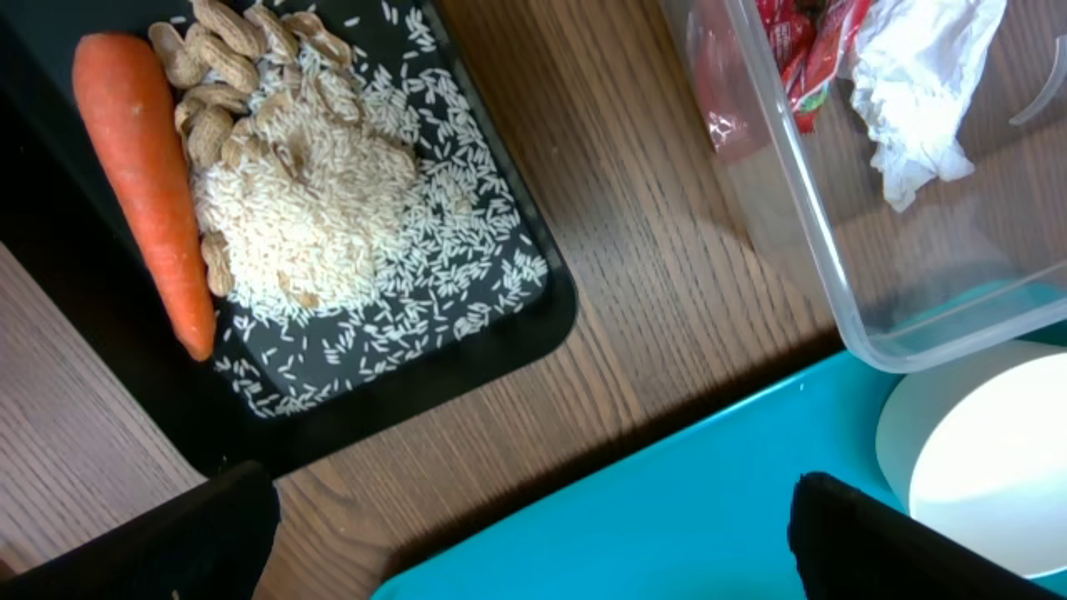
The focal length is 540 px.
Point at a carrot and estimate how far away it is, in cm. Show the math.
Pixel: (124, 99)
Endpoints: (102, 34), (209, 355)
Size in the image = √((209 − 102)² + (355 − 34)²) = 338 px
Actual size ≈ 13.3 cm
Distance from the camera = focal length × actual size ÷ size in the image = 540 × 13.3 ÷ 338 = 21.2 cm
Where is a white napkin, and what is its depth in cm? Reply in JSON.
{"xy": [924, 39], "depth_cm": 20.3}
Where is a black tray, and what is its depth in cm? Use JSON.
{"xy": [64, 234], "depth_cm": 22.4}
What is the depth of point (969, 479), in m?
0.247
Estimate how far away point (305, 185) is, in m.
0.225
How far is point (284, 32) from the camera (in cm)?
21.2
